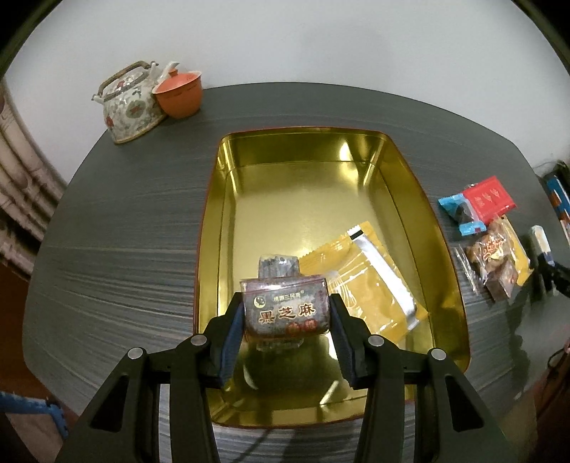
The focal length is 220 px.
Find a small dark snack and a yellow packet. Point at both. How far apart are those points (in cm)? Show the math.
Small dark snack: at (278, 266), depth ≈ 13.9 cm
Yellow packet: at (370, 281), depth ≈ 15.0 cm
Difference across the image ≈ 6.7 cm
Depth difference = 15.0 − 13.9 = 1.1 cm
Total distance = √(difference across the image² + depth difference²) = √(6.7² + 1.1²) = 6.8 cm
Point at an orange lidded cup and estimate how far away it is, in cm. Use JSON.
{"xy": [177, 93], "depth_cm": 25.4}
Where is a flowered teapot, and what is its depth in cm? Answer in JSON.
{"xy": [130, 103], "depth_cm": 24.1}
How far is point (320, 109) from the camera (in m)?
0.31
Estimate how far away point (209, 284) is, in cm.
14.6
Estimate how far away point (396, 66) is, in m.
0.31
